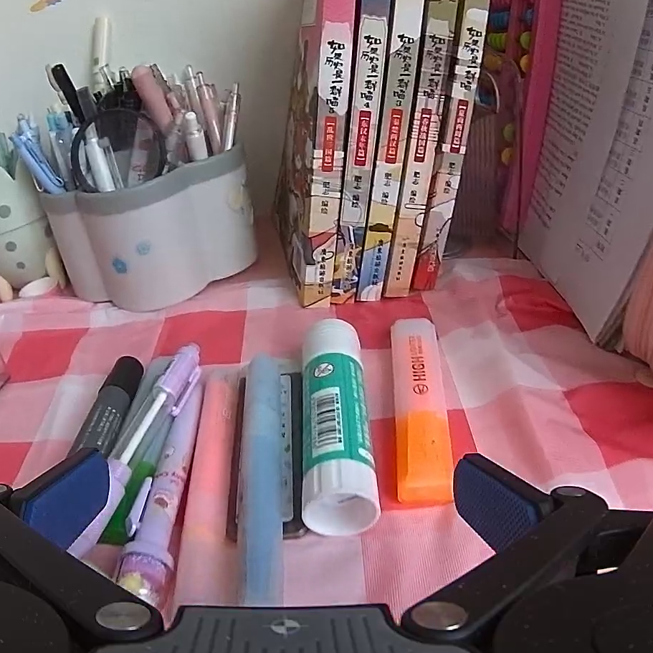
Prompt: I'm curious how wide the glue stick seen at (x=340, y=485) is. Round it. Say it as you would aloud.
Response: three centimetres

Prompt: What's the distance to the glue stick seen at (x=340, y=485) from the camera position? Round it. Say it as you would aloud.
Response: nineteen centimetres

Prompt: Which is farther from the spot the photo was taken from, the black marker seen at (x=100, y=427) or the lilac pen seen at (x=148, y=563)?
Response: the black marker

